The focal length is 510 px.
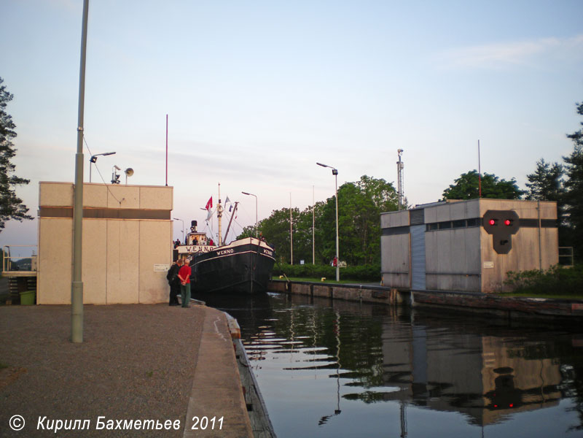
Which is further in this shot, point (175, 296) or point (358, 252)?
point (358, 252)

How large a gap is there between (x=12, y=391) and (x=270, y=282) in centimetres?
4310

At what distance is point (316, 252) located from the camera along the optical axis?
74125mm

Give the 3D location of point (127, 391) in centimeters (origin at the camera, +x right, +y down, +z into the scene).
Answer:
(-197, 208, 610)

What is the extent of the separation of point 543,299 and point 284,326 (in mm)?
9640

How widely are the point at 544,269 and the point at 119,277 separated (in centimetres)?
1861

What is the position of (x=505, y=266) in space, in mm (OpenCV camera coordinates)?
(9649, 2121, 22859)

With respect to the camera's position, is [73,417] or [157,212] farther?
[157,212]

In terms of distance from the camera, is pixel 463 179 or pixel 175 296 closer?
pixel 175 296

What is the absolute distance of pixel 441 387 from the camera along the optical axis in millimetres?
8938

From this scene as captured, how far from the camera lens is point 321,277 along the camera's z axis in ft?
167

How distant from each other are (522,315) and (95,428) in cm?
1812

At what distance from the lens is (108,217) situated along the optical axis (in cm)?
1936

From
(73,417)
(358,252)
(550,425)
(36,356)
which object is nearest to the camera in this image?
(73,417)

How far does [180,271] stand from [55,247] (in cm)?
479

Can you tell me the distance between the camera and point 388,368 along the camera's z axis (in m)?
10.7

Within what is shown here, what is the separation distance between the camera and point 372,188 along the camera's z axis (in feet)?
198

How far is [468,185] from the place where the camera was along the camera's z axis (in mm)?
47219

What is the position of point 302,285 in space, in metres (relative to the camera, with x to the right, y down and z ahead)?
(0.86, 5.34, 41.03)

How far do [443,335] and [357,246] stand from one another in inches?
1641

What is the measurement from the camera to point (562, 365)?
10.7 metres

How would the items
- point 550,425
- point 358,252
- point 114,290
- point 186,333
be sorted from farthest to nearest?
point 358,252 → point 114,290 → point 186,333 → point 550,425

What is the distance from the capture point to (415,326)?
61.5 feet
